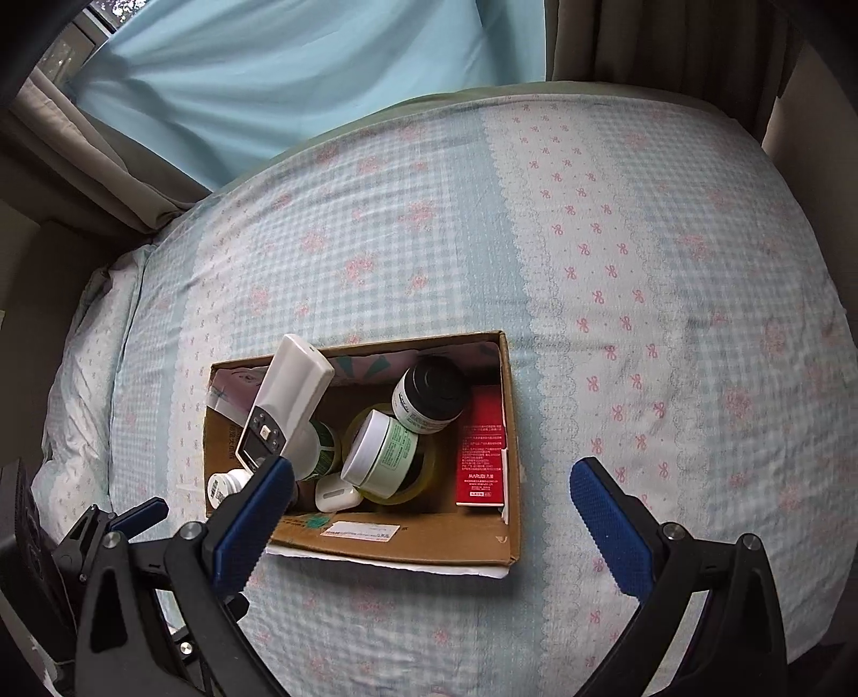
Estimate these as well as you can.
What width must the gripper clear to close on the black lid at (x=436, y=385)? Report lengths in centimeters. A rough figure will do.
The black lid at (x=436, y=385): about 5 cm.
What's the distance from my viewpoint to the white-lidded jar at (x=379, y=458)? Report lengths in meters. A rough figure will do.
0.25 m.
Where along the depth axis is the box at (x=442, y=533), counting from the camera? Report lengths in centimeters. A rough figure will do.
Estimated at 24 cm.
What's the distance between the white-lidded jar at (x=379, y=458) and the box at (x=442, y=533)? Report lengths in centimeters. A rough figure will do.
My estimate is 8 cm.
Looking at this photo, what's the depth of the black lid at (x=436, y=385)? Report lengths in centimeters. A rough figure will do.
25 cm.
